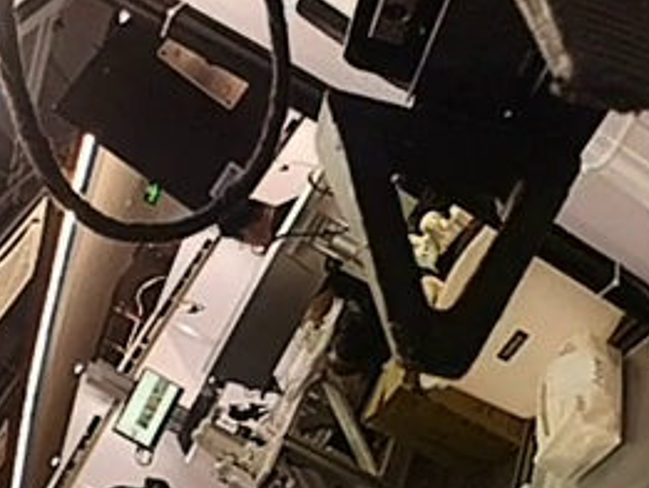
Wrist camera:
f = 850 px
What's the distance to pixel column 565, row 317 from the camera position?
36.2 in

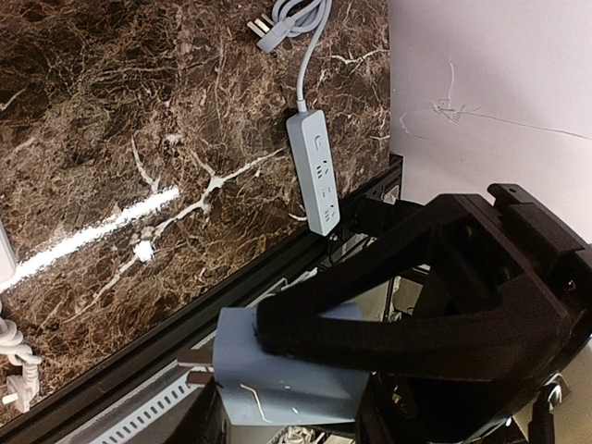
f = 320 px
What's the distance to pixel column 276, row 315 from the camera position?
3.3 in

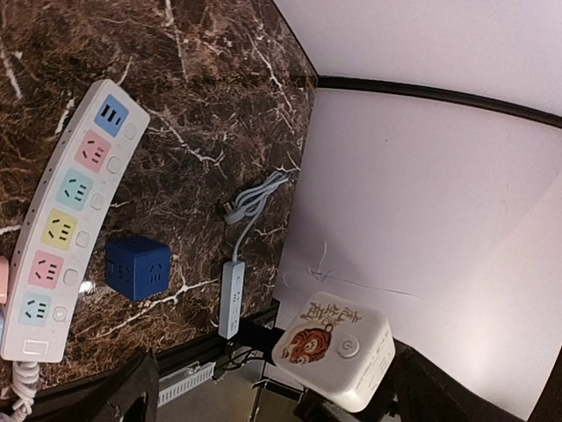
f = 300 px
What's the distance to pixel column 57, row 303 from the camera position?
9.5 in

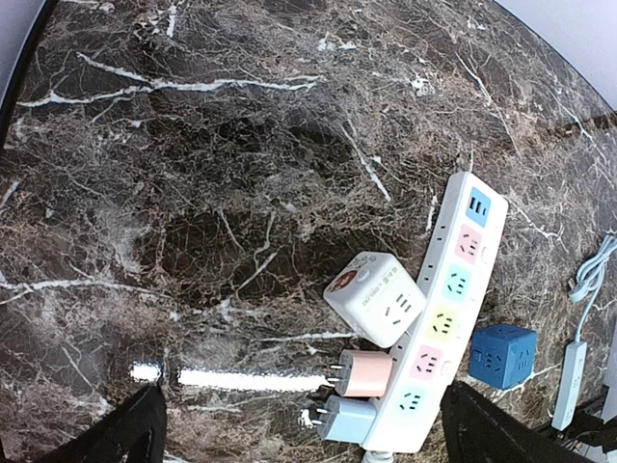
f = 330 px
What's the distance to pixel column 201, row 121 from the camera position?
10.2 in

